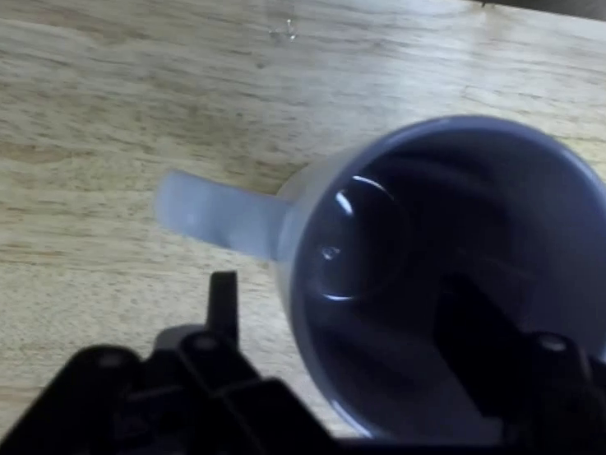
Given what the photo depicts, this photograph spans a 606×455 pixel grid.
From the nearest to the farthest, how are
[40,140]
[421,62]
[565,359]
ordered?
[565,359] → [40,140] → [421,62]

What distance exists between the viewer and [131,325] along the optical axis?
263mm

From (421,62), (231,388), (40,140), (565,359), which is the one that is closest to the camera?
(231,388)

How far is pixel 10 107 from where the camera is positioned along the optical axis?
0.24 metres

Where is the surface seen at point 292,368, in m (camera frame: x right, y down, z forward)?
(-0.005, 0.065, 0.278)

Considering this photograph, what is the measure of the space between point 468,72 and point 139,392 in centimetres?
21.8

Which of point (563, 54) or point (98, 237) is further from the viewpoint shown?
point (563, 54)

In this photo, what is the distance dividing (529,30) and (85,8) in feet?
0.63

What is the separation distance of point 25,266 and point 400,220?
16.1cm

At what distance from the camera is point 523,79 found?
281mm

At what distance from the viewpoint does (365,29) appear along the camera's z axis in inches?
10.51

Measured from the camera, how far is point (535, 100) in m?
0.28

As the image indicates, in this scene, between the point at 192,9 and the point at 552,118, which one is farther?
the point at 552,118

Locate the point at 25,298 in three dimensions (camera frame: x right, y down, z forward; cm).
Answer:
(-12.2, 3.1, 25.3)

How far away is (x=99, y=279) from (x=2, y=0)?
0.406 ft

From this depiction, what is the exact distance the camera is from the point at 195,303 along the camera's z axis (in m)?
0.27

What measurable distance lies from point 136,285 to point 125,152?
0.06 metres

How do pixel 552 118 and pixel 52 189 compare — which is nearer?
pixel 52 189

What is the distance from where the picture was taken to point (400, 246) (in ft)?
0.82

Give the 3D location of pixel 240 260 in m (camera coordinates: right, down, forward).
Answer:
(-0.028, 0.015, 0.269)

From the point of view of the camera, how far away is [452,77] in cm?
27.6

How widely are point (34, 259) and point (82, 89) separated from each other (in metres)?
0.08

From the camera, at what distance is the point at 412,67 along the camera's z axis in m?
0.27
